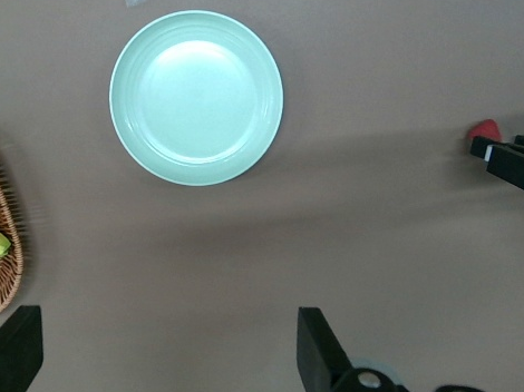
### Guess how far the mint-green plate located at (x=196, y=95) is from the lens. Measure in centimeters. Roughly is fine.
It's about 51 centimeters away.

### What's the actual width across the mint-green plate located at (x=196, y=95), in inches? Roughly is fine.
8 inches, roughly.

